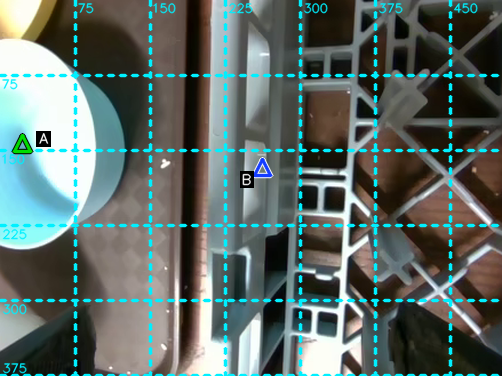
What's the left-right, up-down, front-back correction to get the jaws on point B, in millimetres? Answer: Move the gripper 10 mm to the right, 20 mm up and 71 mm forward.
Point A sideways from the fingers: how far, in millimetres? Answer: 156 mm to the left or so.
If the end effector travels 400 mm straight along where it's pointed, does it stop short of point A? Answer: No.
